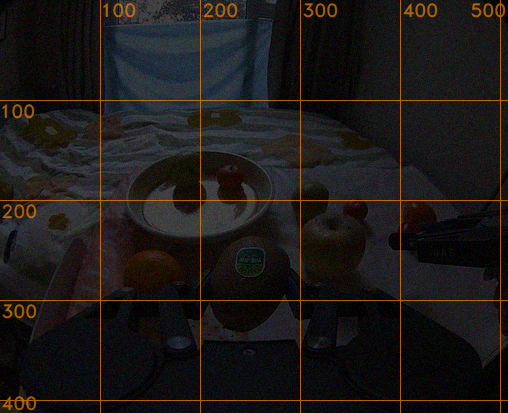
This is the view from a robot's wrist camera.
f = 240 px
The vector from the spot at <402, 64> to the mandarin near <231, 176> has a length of 121cm.
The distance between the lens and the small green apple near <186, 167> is 32cm.
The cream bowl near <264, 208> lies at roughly 27cm from the camera.
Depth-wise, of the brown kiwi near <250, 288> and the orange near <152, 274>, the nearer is the brown kiwi.
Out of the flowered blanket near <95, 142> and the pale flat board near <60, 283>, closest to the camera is the pale flat board.
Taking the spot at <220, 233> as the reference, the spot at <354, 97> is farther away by 106cm.
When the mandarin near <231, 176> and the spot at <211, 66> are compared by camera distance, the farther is the spot at <211, 66>.
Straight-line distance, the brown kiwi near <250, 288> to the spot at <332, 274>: 13cm.
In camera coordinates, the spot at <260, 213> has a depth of 27cm.
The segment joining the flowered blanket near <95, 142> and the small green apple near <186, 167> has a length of 91cm.
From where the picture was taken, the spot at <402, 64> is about 82cm away.
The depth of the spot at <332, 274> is 22cm.
